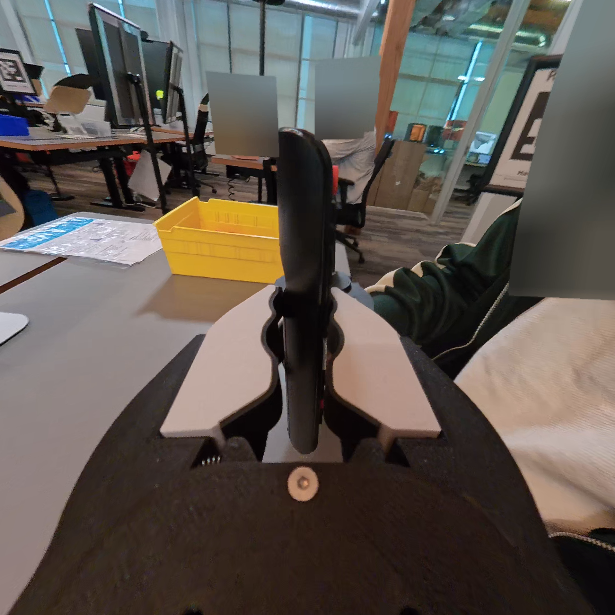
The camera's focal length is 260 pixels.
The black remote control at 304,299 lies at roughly 0.11 m from the camera.
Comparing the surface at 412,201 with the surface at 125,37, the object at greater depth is the surface at 412,201.
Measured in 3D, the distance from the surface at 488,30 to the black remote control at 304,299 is 6.15 m.
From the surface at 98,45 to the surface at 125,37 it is 0.15 m.
